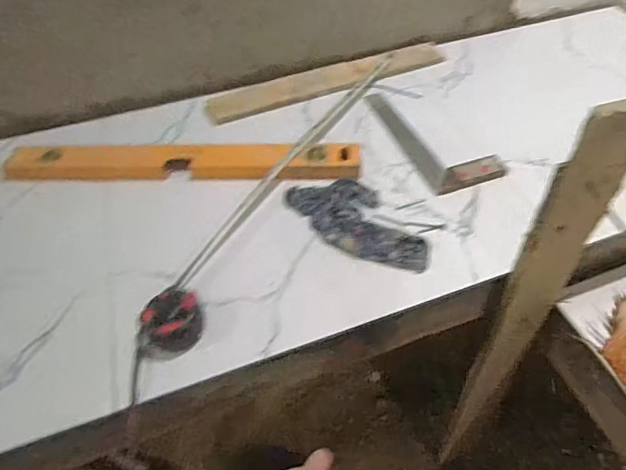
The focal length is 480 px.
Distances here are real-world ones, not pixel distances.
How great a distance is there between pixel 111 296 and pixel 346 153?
399 millimetres

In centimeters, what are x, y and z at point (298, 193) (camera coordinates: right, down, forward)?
(-1.8, -6.5, 75.3)

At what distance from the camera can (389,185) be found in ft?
2.481

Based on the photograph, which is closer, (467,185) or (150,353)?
(150,353)

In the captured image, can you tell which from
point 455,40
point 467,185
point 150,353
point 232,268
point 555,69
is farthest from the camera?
point 455,40

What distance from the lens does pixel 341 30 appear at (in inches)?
38.19

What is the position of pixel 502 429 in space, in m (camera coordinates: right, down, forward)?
(0.511, 0.519, 1.265)

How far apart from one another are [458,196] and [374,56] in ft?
1.379

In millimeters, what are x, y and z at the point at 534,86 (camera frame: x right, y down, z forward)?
(438, -292, 907)

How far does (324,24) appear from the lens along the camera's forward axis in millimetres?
963

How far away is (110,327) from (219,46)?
1.937 ft

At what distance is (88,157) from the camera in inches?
33.43

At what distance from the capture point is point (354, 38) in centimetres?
98.1

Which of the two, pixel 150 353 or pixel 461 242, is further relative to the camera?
pixel 461 242

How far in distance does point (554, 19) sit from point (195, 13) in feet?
2.650

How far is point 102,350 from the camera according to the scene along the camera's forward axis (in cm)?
62.2

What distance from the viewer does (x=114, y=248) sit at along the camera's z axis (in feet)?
2.654

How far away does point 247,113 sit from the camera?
889 mm

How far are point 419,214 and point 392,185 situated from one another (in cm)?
7.4

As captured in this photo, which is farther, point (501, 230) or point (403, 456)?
point (403, 456)

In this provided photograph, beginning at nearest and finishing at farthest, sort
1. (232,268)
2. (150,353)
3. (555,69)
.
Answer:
1. (150,353)
2. (232,268)
3. (555,69)

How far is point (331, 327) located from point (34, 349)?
0.366m

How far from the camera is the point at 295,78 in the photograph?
3.050 ft
